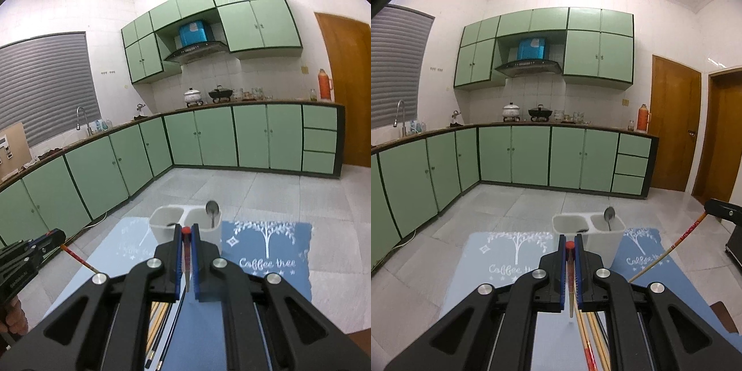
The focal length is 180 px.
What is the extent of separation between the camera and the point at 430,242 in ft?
3.497

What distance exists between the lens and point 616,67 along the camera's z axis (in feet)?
5.005

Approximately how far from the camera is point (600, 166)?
187.9 cm

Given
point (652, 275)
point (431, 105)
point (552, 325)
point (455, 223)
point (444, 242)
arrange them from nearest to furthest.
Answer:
point (552, 325) < point (652, 275) < point (444, 242) < point (455, 223) < point (431, 105)

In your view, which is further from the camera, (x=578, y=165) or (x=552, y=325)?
(x=578, y=165)

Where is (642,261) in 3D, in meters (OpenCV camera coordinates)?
(0.224, 0.199, 0.391)

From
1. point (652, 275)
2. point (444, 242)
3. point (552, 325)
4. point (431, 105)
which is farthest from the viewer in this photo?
point (431, 105)

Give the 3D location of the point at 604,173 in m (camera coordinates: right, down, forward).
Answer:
(0.530, -0.138, 1.897)

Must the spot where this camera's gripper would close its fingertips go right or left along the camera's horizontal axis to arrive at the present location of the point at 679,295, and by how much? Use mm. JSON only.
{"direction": "right", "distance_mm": 269}

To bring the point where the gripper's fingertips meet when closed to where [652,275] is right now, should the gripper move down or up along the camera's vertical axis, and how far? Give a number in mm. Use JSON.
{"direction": "down", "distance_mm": 179}

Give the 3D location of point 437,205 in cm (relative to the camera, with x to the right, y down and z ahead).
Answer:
(-112.3, 16.6, 135.8)

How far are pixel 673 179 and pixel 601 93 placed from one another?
5.508 ft

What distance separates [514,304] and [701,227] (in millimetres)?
2054

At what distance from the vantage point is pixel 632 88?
6.394 feet

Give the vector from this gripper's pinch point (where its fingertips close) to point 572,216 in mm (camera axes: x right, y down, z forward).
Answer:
(26, 27, 251)

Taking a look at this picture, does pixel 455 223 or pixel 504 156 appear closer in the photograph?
pixel 455 223

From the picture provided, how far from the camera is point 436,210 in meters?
1.329

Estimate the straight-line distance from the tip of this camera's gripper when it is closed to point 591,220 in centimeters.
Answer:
23.9

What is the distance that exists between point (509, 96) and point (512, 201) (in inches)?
60.88

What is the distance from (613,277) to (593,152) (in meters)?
1.852

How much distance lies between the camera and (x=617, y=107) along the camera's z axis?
2.080 metres

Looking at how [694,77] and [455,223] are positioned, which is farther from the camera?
[694,77]

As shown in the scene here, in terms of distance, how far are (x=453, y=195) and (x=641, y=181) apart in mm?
2087

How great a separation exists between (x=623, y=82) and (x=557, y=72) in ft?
2.910

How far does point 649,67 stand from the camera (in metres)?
1.770

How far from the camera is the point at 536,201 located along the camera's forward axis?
1.816 m

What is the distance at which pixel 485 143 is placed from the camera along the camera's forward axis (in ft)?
6.552
